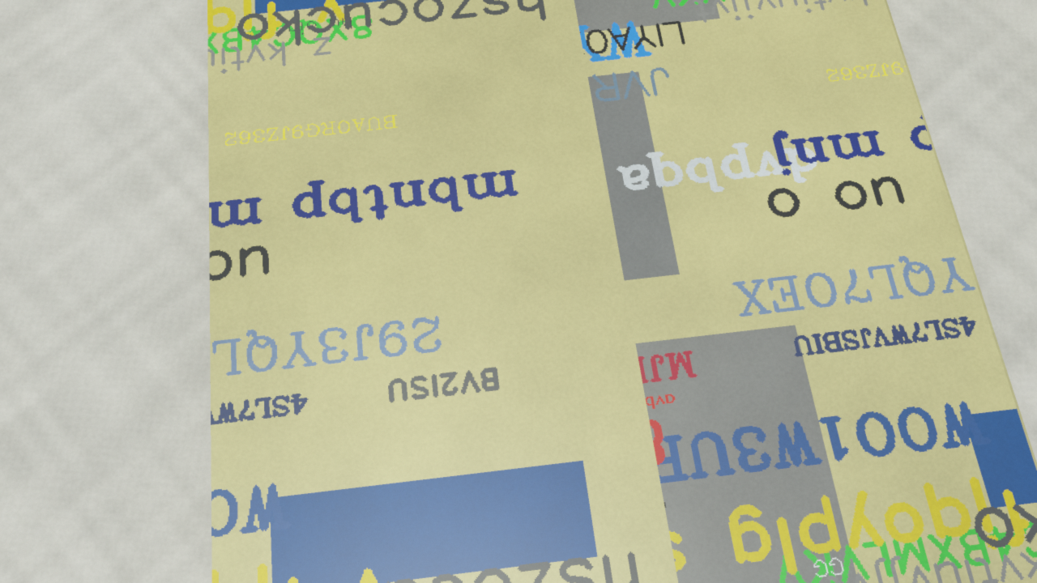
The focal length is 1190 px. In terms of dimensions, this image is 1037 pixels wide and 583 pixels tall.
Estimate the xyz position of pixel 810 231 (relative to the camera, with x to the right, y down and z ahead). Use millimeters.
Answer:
(67, -14, 271)

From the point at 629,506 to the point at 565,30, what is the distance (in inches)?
4.80

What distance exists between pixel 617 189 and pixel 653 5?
55 millimetres

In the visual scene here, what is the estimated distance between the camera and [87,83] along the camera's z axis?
313 millimetres

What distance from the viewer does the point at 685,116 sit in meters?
0.285

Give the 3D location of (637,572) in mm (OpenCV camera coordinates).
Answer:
(24, 56, 237)

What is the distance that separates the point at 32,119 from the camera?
0.308 metres

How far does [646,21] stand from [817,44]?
0.042 meters

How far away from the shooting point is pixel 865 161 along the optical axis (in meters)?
0.279

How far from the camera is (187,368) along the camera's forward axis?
0.277 meters

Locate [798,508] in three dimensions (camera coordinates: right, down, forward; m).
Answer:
(0.057, 0.044, 0.243)

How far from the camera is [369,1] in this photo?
301mm

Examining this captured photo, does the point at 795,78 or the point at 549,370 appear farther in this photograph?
the point at 795,78

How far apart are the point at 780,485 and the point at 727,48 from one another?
0.111 meters

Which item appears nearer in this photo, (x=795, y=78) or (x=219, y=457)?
(x=219, y=457)

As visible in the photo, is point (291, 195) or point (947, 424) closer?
point (947, 424)

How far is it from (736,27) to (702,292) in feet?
0.245

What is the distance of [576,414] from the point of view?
0.252m

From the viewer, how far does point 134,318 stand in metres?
0.283

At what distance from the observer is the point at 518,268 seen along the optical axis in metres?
0.267

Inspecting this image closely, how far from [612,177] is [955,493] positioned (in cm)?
10.2
